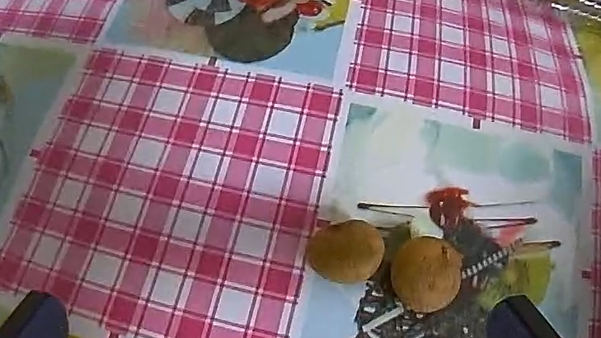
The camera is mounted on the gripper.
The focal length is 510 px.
* **the small yellow-brown wrinkled fruit at (345, 252) width (real):** 2.8 cm
* **depth of the small yellow-brown wrinkled fruit at (345, 252):** 17.4 cm
